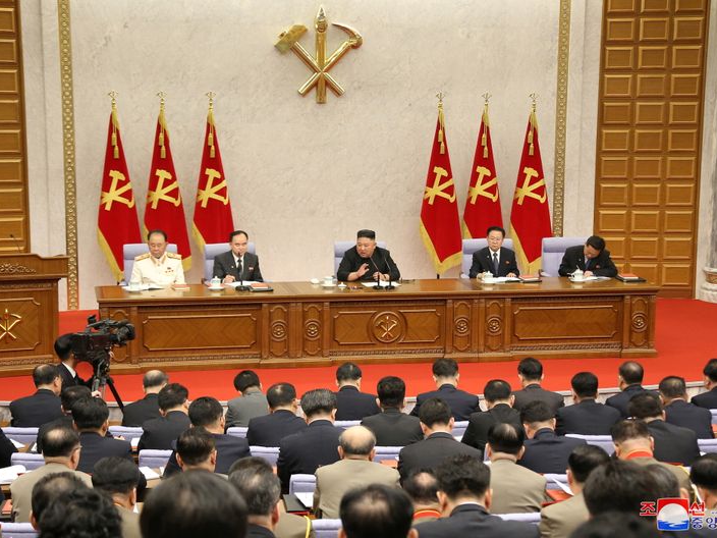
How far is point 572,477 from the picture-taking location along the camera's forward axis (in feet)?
12.9

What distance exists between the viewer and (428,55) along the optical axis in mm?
11472

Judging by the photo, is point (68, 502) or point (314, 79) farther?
point (314, 79)

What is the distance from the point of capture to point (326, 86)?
36.9ft

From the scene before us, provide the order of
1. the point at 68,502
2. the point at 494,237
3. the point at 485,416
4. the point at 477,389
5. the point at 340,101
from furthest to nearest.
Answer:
the point at 340,101 > the point at 494,237 > the point at 477,389 > the point at 485,416 > the point at 68,502

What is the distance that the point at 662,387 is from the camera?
19.2 feet

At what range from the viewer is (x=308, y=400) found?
5.15 metres

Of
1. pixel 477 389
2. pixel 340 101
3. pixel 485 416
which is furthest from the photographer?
pixel 340 101

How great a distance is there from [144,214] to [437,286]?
12.6 feet

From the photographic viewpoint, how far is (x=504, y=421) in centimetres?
536

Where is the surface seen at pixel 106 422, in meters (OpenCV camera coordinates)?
(-1.26, 0.77, 4.95)

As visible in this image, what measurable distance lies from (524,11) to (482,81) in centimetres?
93

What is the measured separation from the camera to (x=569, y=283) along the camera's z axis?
30.1ft

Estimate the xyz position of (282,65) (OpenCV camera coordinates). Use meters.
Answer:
(-0.86, -2.29, 11.16)

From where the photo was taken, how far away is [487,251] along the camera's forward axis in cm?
969

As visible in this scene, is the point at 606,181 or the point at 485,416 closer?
the point at 485,416

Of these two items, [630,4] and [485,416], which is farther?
[630,4]

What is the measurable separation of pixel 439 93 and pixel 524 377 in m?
5.85

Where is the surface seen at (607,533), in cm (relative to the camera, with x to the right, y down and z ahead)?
(45, 48, 180)

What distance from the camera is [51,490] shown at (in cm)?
331

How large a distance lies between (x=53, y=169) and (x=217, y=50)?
87.6 inches

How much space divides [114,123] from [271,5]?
218 centimetres

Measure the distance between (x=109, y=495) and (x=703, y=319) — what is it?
344 inches
